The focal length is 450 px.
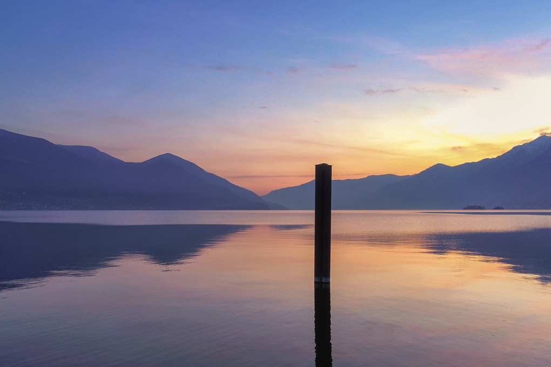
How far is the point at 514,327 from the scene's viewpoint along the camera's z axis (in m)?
17.5

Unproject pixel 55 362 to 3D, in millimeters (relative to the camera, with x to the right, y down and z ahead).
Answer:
(-6664, 5543, 14739)

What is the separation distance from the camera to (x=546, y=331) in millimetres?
16908

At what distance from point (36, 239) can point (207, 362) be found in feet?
205

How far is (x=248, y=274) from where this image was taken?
33550 millimetres

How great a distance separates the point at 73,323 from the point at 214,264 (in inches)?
777

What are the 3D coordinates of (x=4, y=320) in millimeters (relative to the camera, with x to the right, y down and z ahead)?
(-11244, 5787, 20427)

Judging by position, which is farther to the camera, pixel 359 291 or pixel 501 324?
pixel 359 291

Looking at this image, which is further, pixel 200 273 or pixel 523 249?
pixel 523 249

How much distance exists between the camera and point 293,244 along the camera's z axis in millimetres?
60260

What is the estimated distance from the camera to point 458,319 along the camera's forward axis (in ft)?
63.0

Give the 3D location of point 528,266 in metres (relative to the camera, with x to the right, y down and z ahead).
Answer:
(21.30, 7.09, 35.75)

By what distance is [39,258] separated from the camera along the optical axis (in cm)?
4457

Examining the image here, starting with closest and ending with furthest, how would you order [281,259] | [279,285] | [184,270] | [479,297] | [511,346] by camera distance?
[511,346] < [479,297] < [279,285] < [184,270] < [281,259]

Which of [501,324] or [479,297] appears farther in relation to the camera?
[479,297]

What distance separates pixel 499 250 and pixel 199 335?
43.2 meters

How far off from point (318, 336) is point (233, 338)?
3.21 metres

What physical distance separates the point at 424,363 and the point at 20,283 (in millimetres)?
26471

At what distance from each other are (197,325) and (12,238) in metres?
61.7

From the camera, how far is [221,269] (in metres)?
36.5

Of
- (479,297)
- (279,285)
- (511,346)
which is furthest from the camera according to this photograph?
(279,285)

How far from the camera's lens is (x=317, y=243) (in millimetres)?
26312

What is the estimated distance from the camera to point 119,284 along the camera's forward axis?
96.1 ft
